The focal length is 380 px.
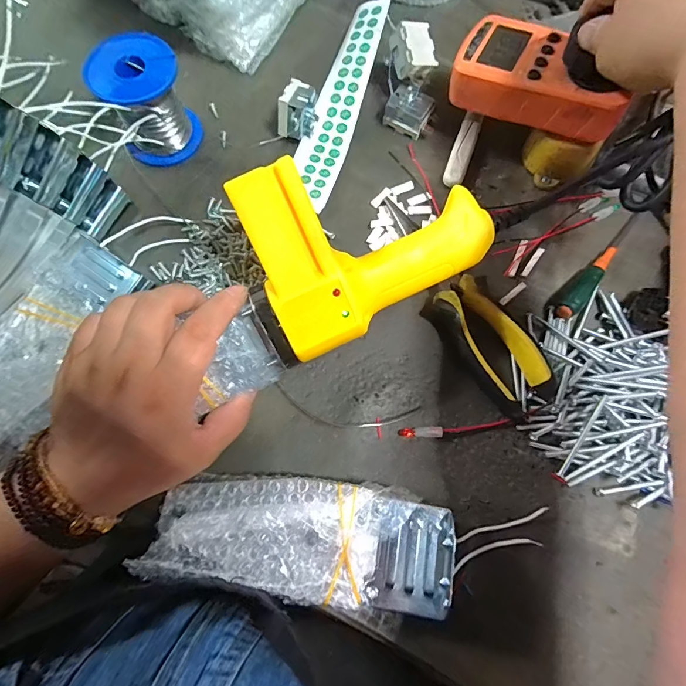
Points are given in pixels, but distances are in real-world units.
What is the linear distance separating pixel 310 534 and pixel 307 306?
13.3cm

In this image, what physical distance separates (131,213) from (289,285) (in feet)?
0.602

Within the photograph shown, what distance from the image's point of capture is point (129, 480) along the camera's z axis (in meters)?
0.207

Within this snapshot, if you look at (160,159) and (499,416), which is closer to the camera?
(499,416)

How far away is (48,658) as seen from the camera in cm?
16.6

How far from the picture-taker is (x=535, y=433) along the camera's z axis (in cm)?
26.1

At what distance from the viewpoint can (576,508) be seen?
0.830 feet

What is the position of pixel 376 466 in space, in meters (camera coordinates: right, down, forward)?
(0.023, 0.085, 0.263)

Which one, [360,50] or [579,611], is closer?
[579,611]

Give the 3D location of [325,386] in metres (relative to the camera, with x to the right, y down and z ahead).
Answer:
(-0.013, 0.032, 0.278)

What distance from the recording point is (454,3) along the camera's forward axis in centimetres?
40.2

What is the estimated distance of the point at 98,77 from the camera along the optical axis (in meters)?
0.278

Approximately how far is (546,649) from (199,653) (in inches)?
8.04

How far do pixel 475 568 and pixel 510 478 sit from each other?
0.061 m

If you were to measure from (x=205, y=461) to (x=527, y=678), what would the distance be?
233 millimetres

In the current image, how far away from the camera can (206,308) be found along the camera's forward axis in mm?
210

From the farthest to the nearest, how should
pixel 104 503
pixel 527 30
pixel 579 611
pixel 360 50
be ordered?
pixel 360 50, pixel 527 30, pixel 579 611, pixel 104 503

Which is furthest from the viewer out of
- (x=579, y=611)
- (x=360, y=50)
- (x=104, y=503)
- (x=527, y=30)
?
(x=360, y=50)

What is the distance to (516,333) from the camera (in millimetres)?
273

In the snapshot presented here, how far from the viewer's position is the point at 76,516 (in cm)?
20.3

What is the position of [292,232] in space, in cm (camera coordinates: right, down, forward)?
(-2.9, -6.5, 22.4)

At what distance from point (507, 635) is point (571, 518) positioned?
83 millimetres

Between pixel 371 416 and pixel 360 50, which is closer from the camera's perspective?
pixel 371 416
